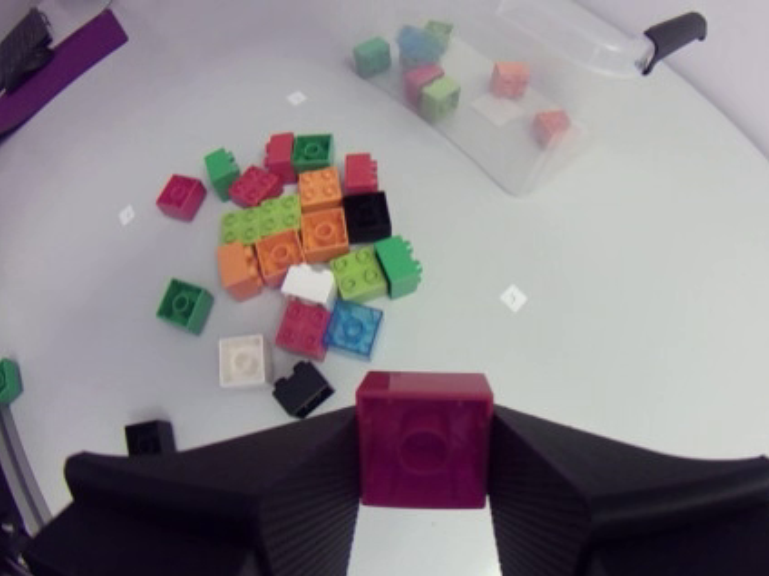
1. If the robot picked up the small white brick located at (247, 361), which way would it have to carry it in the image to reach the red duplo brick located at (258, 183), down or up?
up
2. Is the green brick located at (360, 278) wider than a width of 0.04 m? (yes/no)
no
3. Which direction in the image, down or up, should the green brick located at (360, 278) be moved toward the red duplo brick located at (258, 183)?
up
